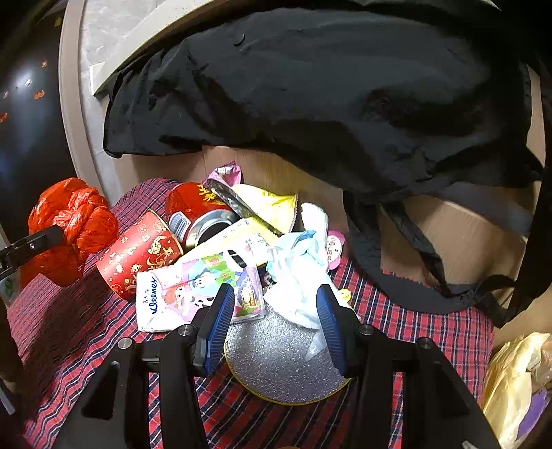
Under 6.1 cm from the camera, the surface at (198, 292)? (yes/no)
no

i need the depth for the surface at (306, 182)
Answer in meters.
0.212 m

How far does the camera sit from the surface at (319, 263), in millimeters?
172 mm

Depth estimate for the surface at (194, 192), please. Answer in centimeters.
25.7 cm

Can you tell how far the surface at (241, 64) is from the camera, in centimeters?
13.9 cm

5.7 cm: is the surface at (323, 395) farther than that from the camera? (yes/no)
yes

